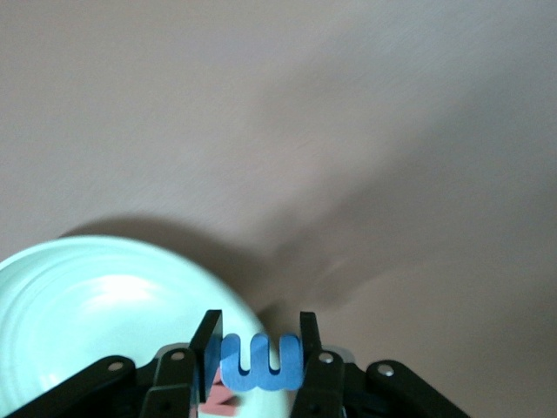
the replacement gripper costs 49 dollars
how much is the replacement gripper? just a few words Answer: 49 dollars
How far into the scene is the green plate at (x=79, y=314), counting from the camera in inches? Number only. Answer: 8.3
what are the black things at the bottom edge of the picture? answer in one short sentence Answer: they're the gripper's two fingers.
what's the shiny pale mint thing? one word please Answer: plate
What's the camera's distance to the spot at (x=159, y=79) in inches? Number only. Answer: 7.3
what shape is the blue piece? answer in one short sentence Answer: it's a wavy shape with rounded prongs, a bit like a w or m.
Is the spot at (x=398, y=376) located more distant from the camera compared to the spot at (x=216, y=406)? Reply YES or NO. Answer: NO
